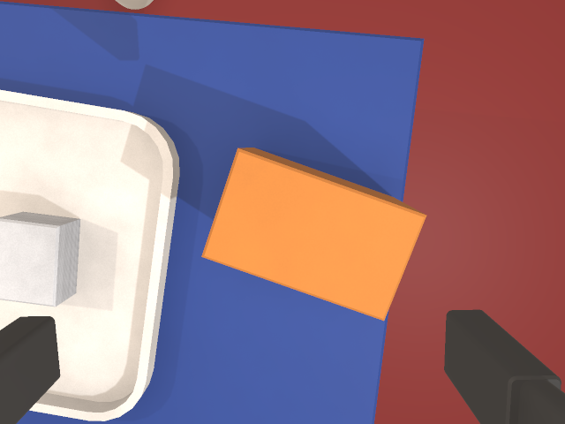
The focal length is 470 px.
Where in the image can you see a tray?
(116, 246)

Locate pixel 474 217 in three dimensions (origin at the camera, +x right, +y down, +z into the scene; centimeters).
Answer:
(36.5, 1.1, 88.9)

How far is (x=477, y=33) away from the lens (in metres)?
0.84

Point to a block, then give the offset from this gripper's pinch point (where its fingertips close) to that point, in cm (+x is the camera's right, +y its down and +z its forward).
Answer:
[312, 232], offset (2.2, -2.6, 9.0)

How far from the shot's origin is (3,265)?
271mm

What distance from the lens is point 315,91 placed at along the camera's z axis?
0.28 m

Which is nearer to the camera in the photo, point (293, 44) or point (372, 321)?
point (293, 44)

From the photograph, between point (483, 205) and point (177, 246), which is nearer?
point (177, 246)

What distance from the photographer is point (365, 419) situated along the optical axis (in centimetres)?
31.0

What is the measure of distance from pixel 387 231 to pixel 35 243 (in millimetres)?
197

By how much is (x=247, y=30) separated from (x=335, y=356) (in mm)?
211

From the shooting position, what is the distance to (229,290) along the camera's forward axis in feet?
0.99

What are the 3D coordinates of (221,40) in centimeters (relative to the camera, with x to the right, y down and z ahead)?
(-3.7, -10.2, 27.9)

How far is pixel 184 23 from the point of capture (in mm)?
279

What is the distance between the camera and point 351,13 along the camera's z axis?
84.5cm

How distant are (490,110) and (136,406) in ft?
2.60

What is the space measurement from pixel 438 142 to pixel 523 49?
22.1 cm

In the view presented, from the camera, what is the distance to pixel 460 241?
2.942 ft
